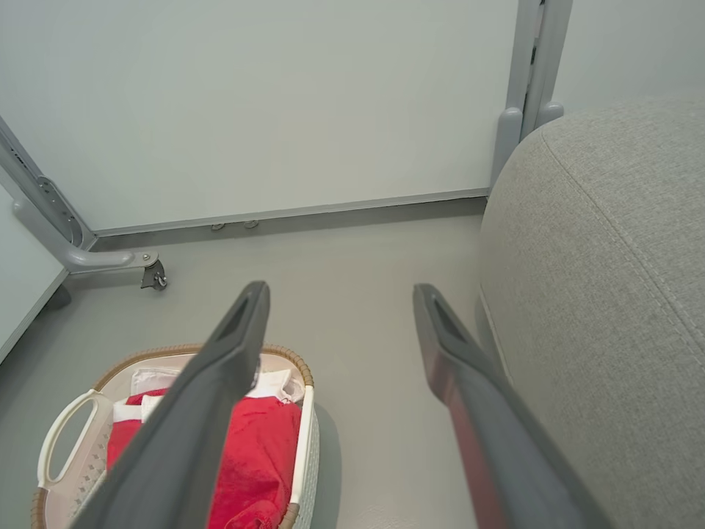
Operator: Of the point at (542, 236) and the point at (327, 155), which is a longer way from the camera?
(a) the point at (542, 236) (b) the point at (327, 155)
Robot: b
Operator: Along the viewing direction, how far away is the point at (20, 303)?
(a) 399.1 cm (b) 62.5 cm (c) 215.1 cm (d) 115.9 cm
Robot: b
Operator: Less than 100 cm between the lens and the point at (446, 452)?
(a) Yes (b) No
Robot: a
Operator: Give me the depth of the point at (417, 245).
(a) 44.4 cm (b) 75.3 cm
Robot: b
